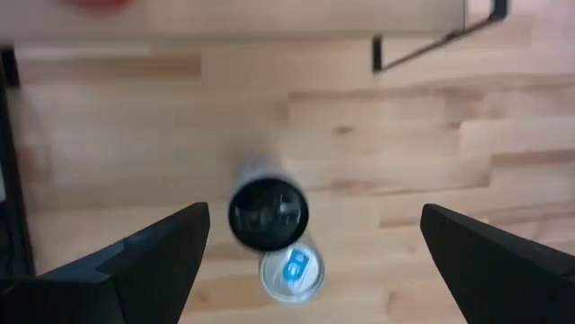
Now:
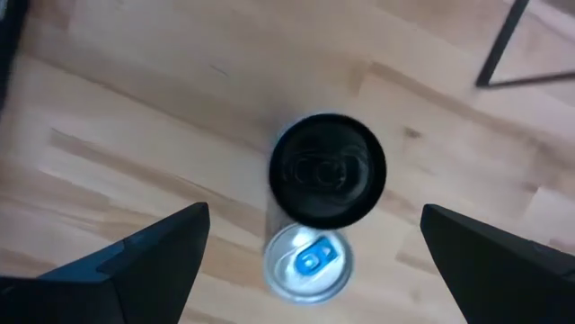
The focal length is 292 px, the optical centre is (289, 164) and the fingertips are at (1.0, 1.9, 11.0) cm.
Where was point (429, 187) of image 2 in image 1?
[381, 163]
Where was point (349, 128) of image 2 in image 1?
[274, 184]
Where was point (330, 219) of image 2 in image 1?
[289, 237]
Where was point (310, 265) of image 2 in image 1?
[295, 271]
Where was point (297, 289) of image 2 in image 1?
[299, 291]
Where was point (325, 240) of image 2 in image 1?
[296, 251]
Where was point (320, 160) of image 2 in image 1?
[263, 208]
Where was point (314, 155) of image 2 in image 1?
[257, 208]
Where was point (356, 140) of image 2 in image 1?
[281, 191]
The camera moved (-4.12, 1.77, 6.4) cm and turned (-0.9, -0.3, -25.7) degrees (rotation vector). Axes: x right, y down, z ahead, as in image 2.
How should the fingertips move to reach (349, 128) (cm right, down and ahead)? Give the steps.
In image 1: (274, 184)
Lens distortion: small
With the camera's turn undone = (274, 184) rotated by (0.9, 0.3, 25.7) degrees = (269, 171)
Parallax in x = 269 - 349 = -80 px
Pixels from centre = 269 - 289 = -20 px
Depth = (focal length * move right - pixels from centre * move ahead) / parallax = (292 * (-4.12) - (-20) * 6.4) / (-80) = (-1203.04 - (-128)) / (-80) = -1075.04 / (-80) = 13.4 cm
Right of the camera = (x - centre x) * depth / focal length = (349 - 289) * 13.4 / 292 = 2.8 cm
Down from the camera = (y - centre y) * depth / focal length = (128 - 164) * 13.4 / 292 = -1.7 cm
Offset = (right, down, depth) - fingertips = (2.8, -1.7, 13.4) - (1.0, 1.9, 11.0) = (1.8, -3.6, 2.4) cm
Would the fingertips close on that exact spot? no
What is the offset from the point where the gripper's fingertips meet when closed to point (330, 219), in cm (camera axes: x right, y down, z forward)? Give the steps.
In image 1: (289, 237)
Lens distortion: small
With the camera's turn undone = (289, 237) rotated by (0.9, 0.3, 25.7) degrees = (260, 225)
Parallax in x = 260 - 330 = -70 px
Pixels from centre = 260 - 289 = -29 px
Depth = (focal length * move right - pixels from centre * move ahead) / parallax = (292 * (-4.12) - (-29) * 6.4) / (-70) = (-1203.04 - (-185.6)) / (-70) = -1017.44 / (-70) = 14.5 cm
Right of the camera = (x - centre x) * depth / focal length = (330 - 289) * 14.5 / 292 = 2.0 cm
Down from the camera = (y - centre y) * depth / focal length = (219 - 164) * 14.5 / 292 = 2.7 cm
Offset = (right, down, depth) - fingertips = (2.0, 2.7, 14.5) - (1.0, 1.9, 11.0) = (1.0, 0.8, 3.5) cm
Would the fingertips close on that exact spot? no
